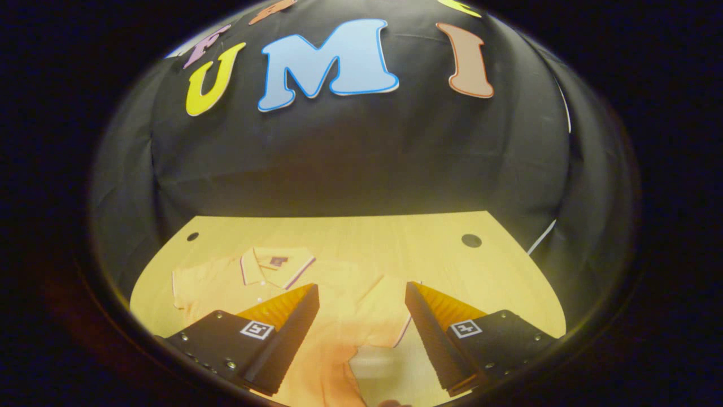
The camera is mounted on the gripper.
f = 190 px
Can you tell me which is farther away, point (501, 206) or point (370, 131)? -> Point (501, 206).
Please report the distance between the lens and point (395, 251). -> Roughly 15 in.
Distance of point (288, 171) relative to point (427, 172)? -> Roughly 15 in.
